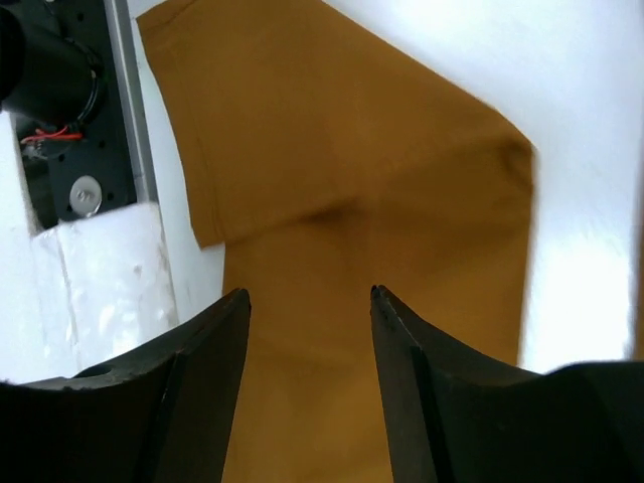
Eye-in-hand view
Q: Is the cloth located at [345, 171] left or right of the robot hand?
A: right
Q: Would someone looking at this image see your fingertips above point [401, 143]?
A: no
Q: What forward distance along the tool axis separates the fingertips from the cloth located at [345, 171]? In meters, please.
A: 0.112
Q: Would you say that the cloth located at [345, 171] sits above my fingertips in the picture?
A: yes
